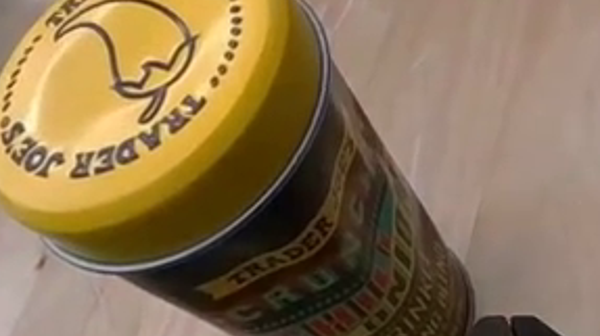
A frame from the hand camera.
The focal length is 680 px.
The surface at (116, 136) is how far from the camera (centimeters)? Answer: 9.0 centimeters
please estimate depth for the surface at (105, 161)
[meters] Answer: 0.089 meters
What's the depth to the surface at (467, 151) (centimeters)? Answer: 19.3 centimeters
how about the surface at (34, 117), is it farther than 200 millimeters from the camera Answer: no
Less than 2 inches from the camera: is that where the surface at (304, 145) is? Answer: no
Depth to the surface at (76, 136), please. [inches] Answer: 3.7 inches
